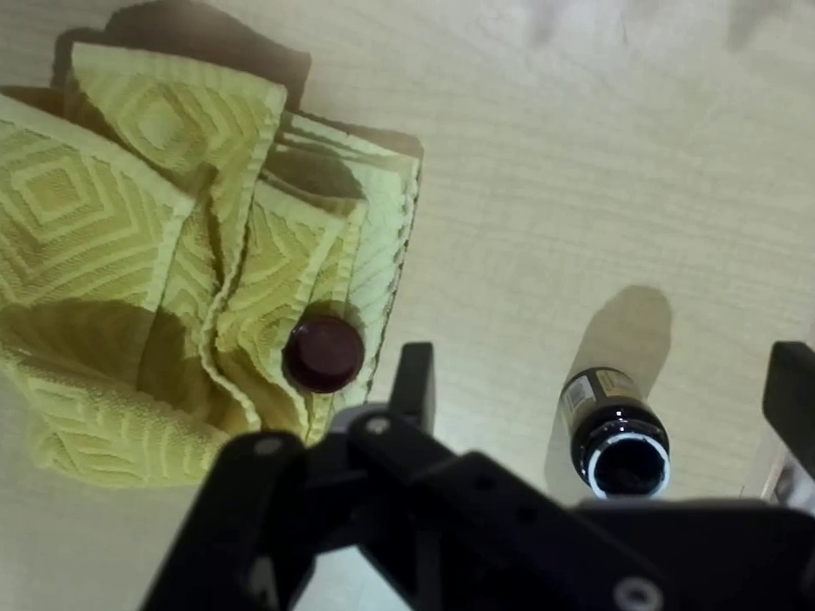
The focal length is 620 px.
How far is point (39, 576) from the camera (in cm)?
38.5
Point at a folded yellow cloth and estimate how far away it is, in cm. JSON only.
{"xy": [85, 211], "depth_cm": 29.6}
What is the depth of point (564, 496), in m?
0.370
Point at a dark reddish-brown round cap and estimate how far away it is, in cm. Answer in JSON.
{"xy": [325, 353], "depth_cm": 32.8}
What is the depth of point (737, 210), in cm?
33.7
